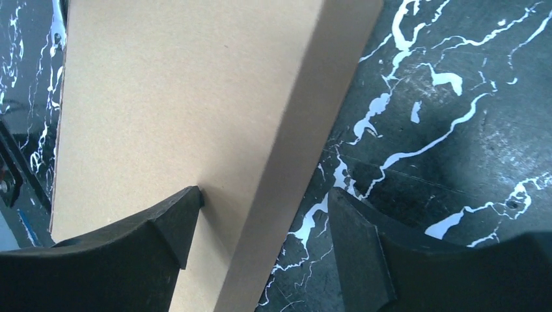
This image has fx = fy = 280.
Given point 8,98 and point 157,272, return the one closer to the camera.
1) point 8,98 2) point 157,272
2

hey which is further back, point 112,91 or point 502,91
1) point 502,91 2) point 112,91
2

For the log: distance between point 157,272 and point 112,91?
1) 26 centimetres 2) 14 centimetres 3) 7 centimetres 4) 4 centimetres
2

Quick check: how far is point 8,98 from point 265,73?
1) 32 centimetres 2) 49 centimetres
2

Quick check: how far is point 425,91 from point 502,91?
1) 2 centimetres 2) 3 centimetres
2

Estimate the distance from the camera to point 425,91.
1) 7 centimetres 2) 3 centimetres 3) 2 centimetres 4) 14 centimetres
4

From the camera, how far is point 536,155?
1) 6 centimetres 2) 13 centimetres 3) 18 centimetres 4) 9 centimetres
2

How far away does point 265,73 sit from the point where this was shot?
1) 12 centimetres 2) 22 centimetres
1

